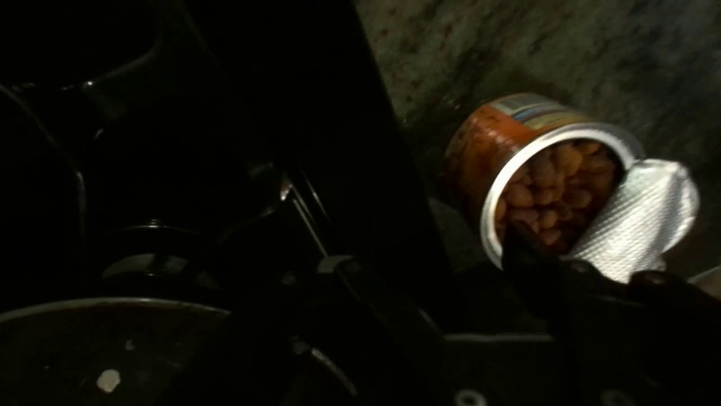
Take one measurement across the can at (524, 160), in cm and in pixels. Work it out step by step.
Actual size ≈ 7.3 cm
Edges: (462, 208), (584, 114)
Size in pixels = sqrt((584 - 462)^2 + (208 - 114)^2) = 154 px
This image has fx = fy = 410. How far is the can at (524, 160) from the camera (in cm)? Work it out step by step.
Distance = focal length * actual size / size in pixels = 410 * 7.3 / 154 = 19.4 cm
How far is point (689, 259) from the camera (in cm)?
33.2
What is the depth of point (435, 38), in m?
0.216
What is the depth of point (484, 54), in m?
0.224
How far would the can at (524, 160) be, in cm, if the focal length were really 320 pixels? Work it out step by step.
Distance = focal length * actual size / size in pixels = 320 * 7.3 / 154 = 15.2 cm
